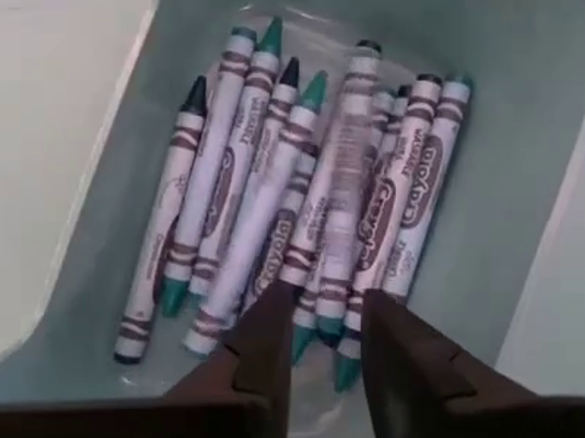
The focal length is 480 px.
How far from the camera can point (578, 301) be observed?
14.6cm

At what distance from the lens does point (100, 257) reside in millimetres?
138

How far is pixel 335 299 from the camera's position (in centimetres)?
12.7

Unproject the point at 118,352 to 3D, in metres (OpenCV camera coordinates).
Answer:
(-0.050, 0.038, 0.135)

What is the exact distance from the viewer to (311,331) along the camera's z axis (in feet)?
0.438

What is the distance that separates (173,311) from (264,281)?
28 millimetres

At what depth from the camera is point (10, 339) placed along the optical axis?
0.139m

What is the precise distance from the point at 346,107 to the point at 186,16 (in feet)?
0.164

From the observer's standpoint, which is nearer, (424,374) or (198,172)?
(424,374)

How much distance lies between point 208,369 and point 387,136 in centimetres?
9.0

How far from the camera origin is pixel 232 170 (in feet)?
0.435

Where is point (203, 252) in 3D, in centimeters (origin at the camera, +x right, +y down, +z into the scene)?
(-2.5, 1.0, 13.3)

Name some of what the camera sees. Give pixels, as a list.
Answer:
- clear tray (543, 138)

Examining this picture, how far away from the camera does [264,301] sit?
0.311 feet

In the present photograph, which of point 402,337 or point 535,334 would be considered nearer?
point 402,337

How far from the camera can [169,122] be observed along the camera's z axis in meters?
0.139

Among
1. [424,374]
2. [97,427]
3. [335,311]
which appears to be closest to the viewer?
[97,427]

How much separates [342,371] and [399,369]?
6.0 centimetres
